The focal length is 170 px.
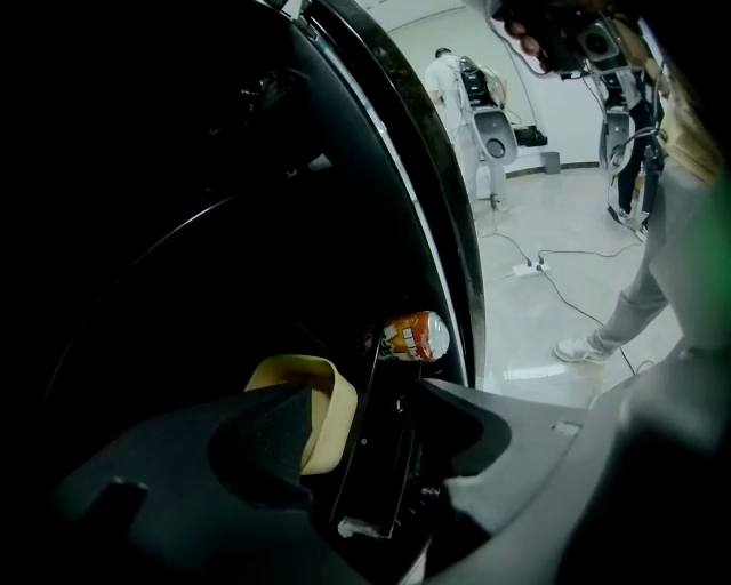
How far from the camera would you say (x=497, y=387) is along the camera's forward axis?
56.1cm

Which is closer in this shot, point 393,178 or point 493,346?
point 393,178

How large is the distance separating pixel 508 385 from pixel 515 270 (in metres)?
0.74

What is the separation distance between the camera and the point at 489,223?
1.41 metres

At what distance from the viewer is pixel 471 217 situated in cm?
17.7

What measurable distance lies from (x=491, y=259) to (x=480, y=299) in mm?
1160

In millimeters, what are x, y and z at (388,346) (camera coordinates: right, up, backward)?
(31, -69, -212)

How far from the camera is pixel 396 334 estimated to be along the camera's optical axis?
0.678 ft

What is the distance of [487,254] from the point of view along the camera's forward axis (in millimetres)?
1167

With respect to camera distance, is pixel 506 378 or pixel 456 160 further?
pixel 506 378

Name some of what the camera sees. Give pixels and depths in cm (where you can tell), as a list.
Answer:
- yellow container [323, 414]
- orange-red can [414, 335]: 19.2 cm

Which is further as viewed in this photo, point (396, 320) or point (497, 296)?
point (497, 296)

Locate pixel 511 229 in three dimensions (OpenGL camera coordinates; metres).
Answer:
(1.267, 0.552, -1.185)

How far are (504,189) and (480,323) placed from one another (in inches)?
80.30

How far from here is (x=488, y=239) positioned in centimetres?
126.8

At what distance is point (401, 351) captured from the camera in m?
0.20

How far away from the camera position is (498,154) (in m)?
1.18

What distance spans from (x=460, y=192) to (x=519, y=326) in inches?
34.79
